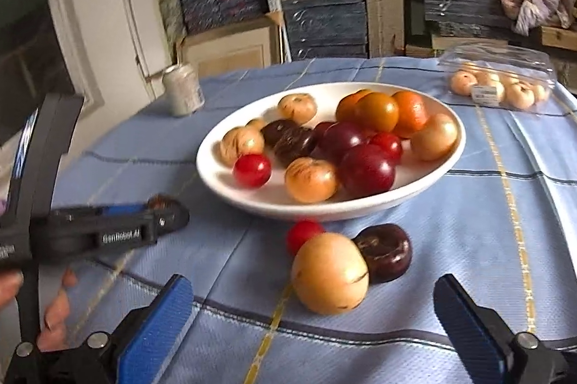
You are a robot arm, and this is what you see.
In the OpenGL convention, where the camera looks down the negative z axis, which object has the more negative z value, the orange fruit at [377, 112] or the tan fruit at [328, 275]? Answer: the orange fruit
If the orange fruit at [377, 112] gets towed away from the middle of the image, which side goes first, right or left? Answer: right
